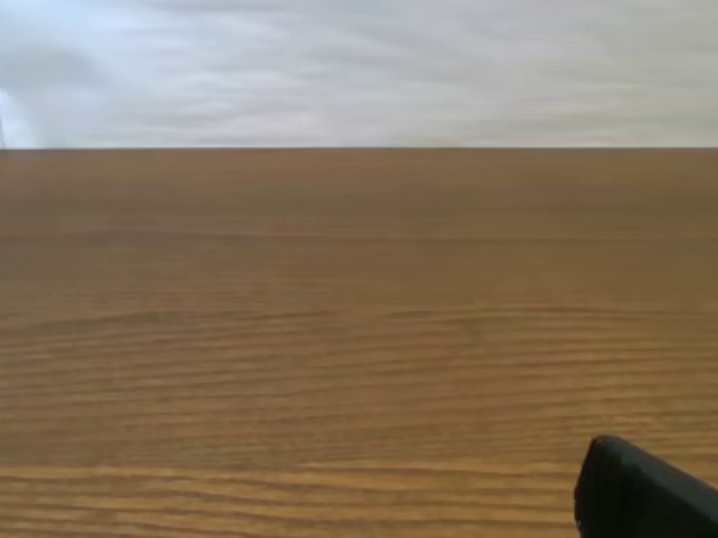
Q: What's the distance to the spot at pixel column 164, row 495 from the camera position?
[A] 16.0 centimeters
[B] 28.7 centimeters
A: [B] 28.7 centimeters
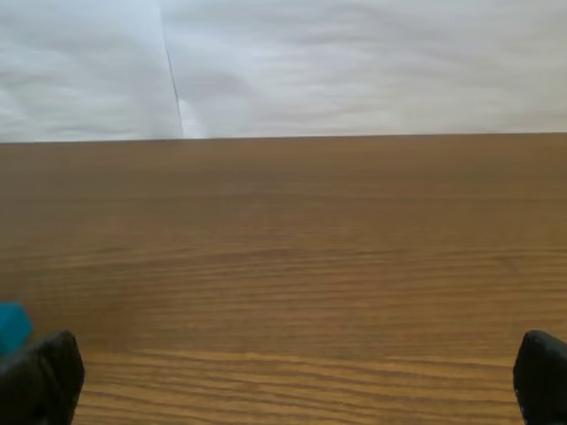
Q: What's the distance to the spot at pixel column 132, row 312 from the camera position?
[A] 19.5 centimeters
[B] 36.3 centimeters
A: [B] 36.3 centimeters
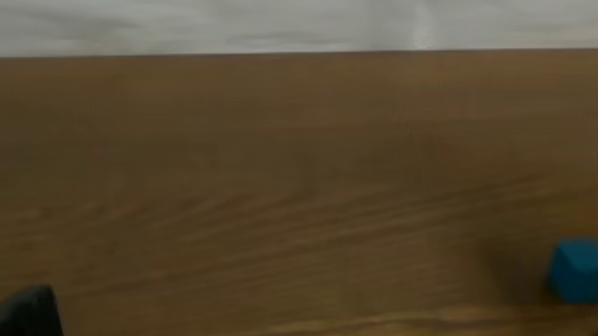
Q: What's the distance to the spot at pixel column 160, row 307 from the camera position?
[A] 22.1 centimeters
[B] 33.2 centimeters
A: [B] 33.2 centimeters
